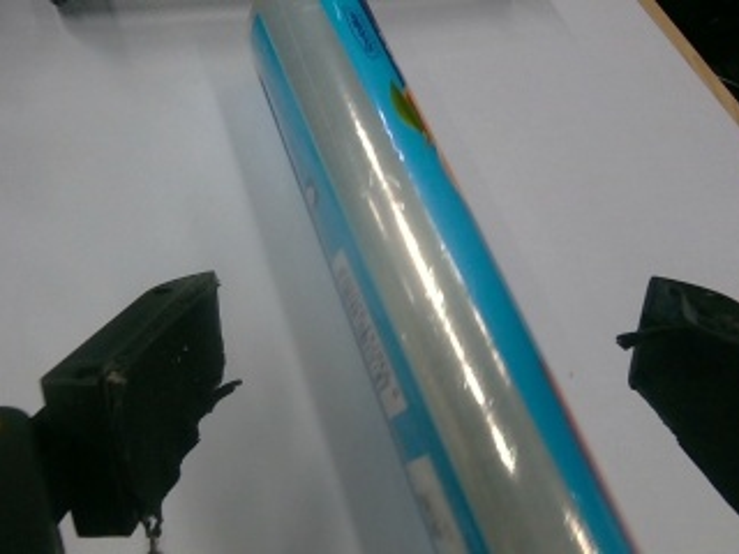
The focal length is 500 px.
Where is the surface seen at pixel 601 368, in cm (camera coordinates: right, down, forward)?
(11.3, 4.5, 24.2)

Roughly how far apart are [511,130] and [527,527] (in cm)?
22.9

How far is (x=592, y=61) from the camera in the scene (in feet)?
1.186

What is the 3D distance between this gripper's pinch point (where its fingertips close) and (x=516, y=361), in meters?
0.062

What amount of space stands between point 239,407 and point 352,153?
0.101 metres

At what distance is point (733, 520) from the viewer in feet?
0.745

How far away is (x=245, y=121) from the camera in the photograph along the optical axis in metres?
0.242

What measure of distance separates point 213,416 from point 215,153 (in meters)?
0.118

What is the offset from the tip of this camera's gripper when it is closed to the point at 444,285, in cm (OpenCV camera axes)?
(1.4, -0.4, 5.2)

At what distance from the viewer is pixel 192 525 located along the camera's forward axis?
163mm

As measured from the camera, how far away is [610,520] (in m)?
0.145

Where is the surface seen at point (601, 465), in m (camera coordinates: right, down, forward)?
(0.102, 0.083, 0.219)

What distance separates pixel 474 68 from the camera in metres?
0.314

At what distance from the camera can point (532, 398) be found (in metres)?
0.154

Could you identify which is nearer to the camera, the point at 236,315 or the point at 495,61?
the point at 236,315

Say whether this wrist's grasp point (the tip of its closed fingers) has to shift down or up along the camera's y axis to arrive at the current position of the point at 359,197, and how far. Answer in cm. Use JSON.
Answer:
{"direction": "up", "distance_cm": 3.5}

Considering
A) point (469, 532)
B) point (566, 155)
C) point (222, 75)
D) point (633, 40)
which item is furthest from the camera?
point (633, 40)

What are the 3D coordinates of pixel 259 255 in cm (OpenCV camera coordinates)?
(-4.6, -0.9, 21.4)

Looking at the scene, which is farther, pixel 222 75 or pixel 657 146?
pixel 657 146

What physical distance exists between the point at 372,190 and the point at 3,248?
13.6cm

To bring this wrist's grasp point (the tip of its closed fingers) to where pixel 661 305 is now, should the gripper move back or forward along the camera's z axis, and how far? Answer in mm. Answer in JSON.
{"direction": "back", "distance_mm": 32}

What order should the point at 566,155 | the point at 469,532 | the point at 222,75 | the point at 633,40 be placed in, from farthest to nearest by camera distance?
the point at 633,40 → the point at 566,155 → the point at 222,75 → the point at 469,532

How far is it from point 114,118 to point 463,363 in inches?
7.20

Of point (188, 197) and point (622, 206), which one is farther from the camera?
point (622, 206)

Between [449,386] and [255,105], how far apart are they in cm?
17.1

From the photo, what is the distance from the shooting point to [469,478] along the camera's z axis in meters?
0.146

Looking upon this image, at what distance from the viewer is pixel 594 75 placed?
0.354m
